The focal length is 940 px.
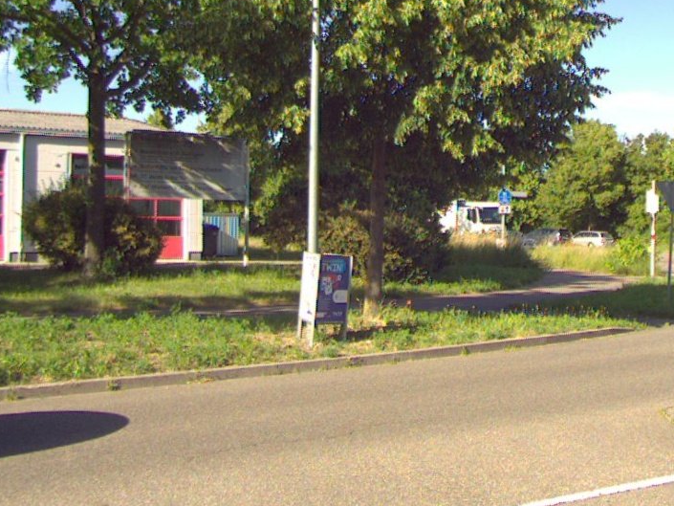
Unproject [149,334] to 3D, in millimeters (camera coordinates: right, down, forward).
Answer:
(-2334, 965, 11953)

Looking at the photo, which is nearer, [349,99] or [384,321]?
[384,321]

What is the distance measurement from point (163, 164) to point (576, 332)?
40.0ft

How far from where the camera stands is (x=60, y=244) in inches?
811

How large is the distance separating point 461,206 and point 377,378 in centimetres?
4862

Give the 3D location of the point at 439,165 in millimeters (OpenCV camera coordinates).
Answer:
(1644, -1329, 14914)

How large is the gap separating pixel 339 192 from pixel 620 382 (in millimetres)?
15204

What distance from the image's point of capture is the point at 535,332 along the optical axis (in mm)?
14233

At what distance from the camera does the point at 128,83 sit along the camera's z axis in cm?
2162

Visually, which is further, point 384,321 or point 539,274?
point 539,274

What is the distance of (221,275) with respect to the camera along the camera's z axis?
21.3m

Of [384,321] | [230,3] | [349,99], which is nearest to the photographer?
[230,3]

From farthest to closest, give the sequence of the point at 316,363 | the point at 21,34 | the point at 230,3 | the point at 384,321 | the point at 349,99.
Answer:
the point at 21,34 > the point at 349,99 > the point at 384,321 > the point at 230,3 > the point at 316,363

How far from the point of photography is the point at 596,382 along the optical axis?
9721 mm

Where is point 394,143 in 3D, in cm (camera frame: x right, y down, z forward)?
(92, -168, 1494)

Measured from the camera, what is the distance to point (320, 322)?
1372cm

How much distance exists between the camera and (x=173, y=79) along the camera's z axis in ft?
67.1

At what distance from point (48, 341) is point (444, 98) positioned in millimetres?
6212

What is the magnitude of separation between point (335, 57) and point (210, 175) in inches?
450

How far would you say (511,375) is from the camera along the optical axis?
10.3 meters

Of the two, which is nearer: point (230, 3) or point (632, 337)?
point (230, 3)

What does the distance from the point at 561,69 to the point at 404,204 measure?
9887 millimetres

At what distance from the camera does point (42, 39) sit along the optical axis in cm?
1735
